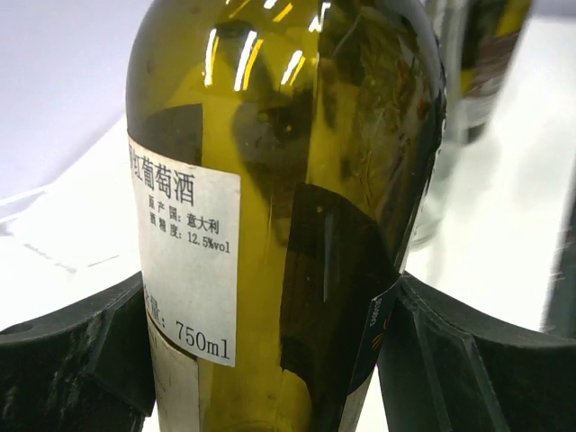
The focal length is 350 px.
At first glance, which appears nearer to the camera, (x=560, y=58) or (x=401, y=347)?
(x=401, y=347)

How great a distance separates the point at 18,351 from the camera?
0.060 meters

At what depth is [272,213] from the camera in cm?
6.2

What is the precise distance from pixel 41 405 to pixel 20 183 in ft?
2.034

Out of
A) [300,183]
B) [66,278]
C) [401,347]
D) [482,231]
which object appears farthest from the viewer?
[66,278]

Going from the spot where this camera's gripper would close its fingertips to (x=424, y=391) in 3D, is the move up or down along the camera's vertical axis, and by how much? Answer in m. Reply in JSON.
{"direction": "down", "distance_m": 0.025}

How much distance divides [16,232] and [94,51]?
1.048ft

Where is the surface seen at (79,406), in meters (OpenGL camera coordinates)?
(-0.047, -0.041, -0.077)

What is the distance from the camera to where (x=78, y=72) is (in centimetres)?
56.8

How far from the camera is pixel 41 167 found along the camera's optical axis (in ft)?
1.865

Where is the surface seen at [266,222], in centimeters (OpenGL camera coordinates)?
(-0.4, 0.0, -6.2)

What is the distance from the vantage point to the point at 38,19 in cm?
49.8

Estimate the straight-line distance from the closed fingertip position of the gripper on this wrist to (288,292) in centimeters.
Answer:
8.2

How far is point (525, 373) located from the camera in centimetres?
5.2

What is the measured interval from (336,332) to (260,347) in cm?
1.6

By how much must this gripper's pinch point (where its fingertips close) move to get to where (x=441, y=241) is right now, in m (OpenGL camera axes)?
(0.186, -0.007, -0.269)

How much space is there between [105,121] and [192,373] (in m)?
0.675

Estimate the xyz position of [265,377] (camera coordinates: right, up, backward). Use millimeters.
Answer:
(-5, -34, -77)

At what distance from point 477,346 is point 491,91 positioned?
0.442m

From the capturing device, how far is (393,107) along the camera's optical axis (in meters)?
0.063

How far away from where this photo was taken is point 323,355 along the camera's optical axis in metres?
0.076

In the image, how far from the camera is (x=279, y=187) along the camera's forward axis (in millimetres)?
60

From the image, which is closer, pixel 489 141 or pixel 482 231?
pixel 482 231

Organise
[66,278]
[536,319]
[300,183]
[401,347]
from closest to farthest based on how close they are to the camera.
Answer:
[300,183]
[401,347]
[536,319]
[66,278]

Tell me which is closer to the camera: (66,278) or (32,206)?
(66,278)

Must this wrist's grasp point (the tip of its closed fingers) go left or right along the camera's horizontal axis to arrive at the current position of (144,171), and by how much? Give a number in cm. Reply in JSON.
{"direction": "left", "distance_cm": 2.1}
